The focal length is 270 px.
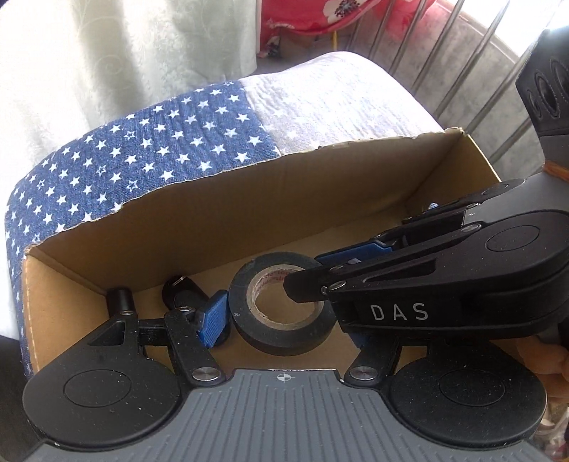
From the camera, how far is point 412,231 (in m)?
0.142

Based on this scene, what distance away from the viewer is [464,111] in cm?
77.4

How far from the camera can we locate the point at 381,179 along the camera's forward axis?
0.200 metres

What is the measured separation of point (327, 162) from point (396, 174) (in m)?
0.079

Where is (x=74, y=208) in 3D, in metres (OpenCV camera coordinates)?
(-0.231, -0.030, 0.225)

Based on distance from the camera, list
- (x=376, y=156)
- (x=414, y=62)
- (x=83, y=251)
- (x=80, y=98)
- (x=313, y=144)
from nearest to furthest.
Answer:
(x=83, y=251)
(x=376, y=156)
(x=313, y=144)
(x=80, y=98)
(x=414, y=62)

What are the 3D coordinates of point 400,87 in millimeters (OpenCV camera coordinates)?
(201, -255, 380)

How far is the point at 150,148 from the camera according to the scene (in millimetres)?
265

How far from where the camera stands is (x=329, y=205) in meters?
0.208

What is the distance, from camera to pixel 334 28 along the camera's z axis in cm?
88.5

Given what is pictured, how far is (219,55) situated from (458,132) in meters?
0.944

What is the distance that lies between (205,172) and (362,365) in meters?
0.239

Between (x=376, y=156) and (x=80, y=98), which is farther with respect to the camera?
(x=80, y=98)

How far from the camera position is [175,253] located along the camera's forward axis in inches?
6.96

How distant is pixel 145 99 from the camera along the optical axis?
694mm

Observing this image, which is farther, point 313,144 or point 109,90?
point 109,90

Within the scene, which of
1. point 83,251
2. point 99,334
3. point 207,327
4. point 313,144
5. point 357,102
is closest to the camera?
point 99,334

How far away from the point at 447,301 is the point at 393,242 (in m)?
0.085

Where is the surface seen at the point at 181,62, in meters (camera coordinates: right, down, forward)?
(-0.360, -0.603, 0.735)

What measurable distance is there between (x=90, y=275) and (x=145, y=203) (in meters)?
0.088

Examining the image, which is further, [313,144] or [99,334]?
[313,144]

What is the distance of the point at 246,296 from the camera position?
0.135 meters

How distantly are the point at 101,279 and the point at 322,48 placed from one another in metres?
1.271
